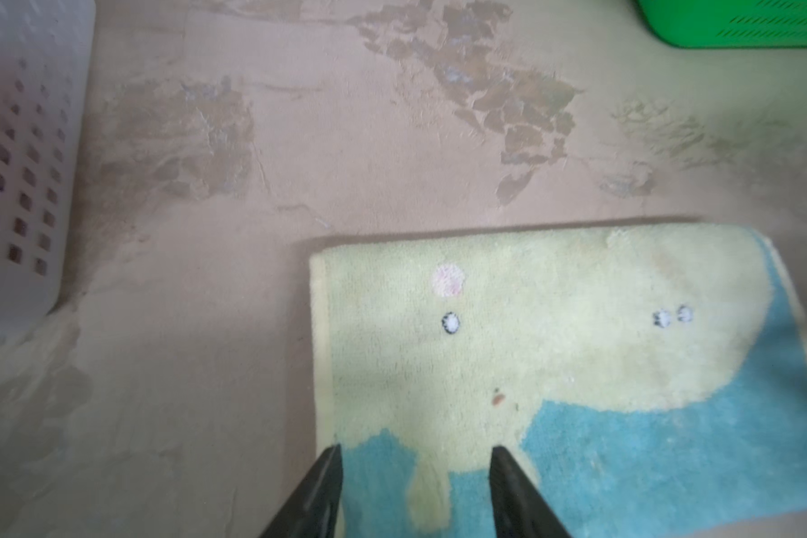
Input: Want the green basket seen at (691, 21) farther from the image centre? Push it from which side, right or left?
A) right
B) left
Output: B
Input: Where should a robot be, left or right of the green basket seen at (691, 21), to pull it away from the side edge of the picture it's nearest?
A) left
B) right
Output: A
Input: Which half of the picture (left or right) would you mask so that the part of the towel seen at (612, 351) disappears?
A) right
B) left
Output: A
